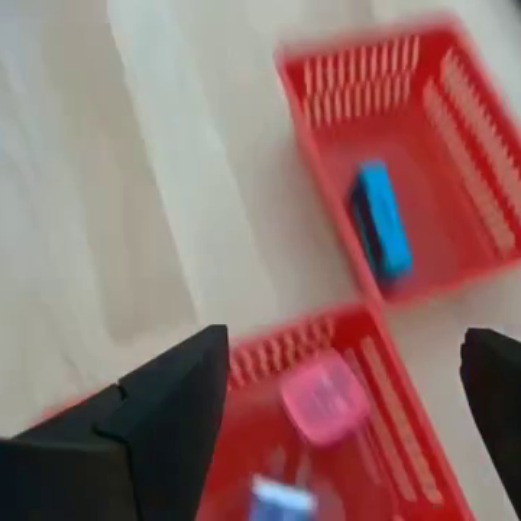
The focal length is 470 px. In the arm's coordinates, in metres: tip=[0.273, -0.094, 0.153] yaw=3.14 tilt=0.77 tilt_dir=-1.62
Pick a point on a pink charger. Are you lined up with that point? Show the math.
Pink charger: pixel (326, 400)
Spot straight below the gripper: (310, 400)
Offset right in the picture ≈ 0.007 m
Offset up in the picture ≈ 0.001 m
Picture right, in the arm's axes = (cos(yaw), sin(yaw)) = (cos(3.14), sin(3.14)) = (-1.000, 0.002)
Picture up, in the arm's axes = (-sin(yaw), cos(yaw)) = (-0.002, -1.000)
Move = offset right × picture right + offset up × picture up = 0.007 × (-1.000, 0.002) + 0.001 × (-0.002, -1.000) = (-0.007, -0.001) m
New position = tip + move = (0.273, -0.094) + (-0.007, -0.001) = (0.266, -0.095) m
Length of the move = √((-0.007)² + (-0.001)²) = 0.007 m
Lined up (within 0.02 m)? 0.007 < 0.02, so yes
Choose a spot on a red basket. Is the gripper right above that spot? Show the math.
Red basket: pixel (392, 99)
Spot straight below the gripper: (310, 400)
Offset right in the picture ≈ 0.057 m
Offset up in the picture ≈ 0.190 m
Picture right, in the arm's axes = (cos(yaw), sin(yaw)) = (cos(3.14), sin(3.14)) = (-1.000, 0.002)
Picture up, in the arm's axes = (-sin(yaw), cos(yaw)) = (-0.002, -1.000)
Move = offset right × picture right + offset up × picture up = 0.057 × (-1.000, 0.002) + 0.190 × (-0.002, -1.000) = (-0.057, -0.190) m
New position = tip + move = (0.273, -0.094) + (-0.057, -0.190) = (0.216, -0.284) m
Length of the move = √((-0.057)² + (-0.190)²) = 0.198 m
Lined up (within 0.02 m)? 0.198 ≥ 0.02, so no
